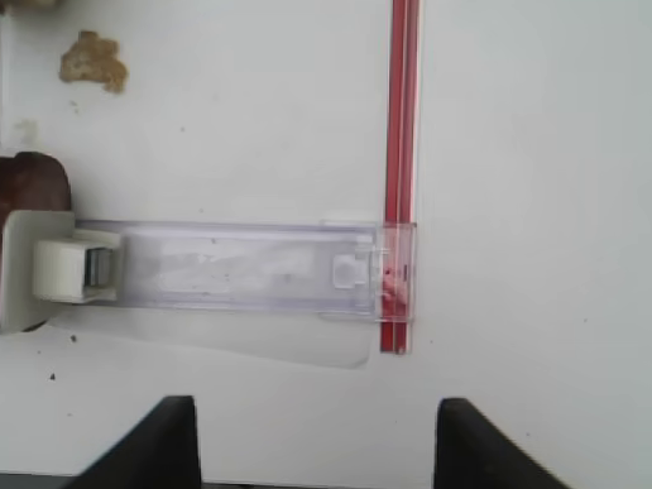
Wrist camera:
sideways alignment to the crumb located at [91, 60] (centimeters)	9 to the left
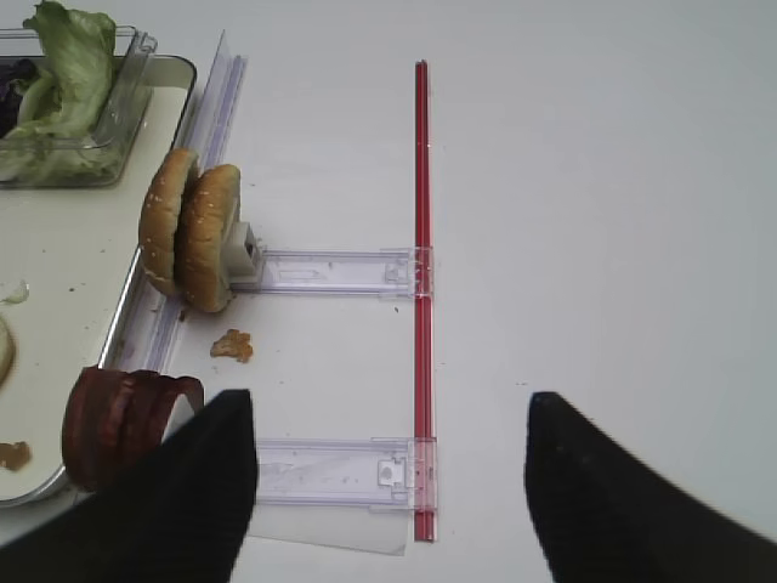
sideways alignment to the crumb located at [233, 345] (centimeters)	10 to the left
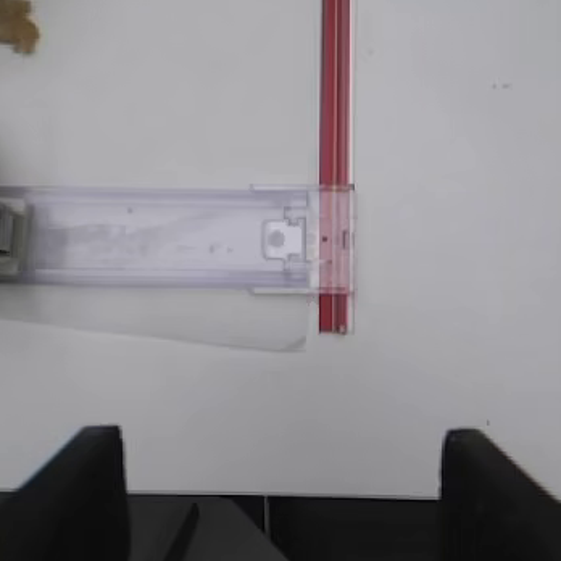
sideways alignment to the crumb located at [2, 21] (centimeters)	10 to the left
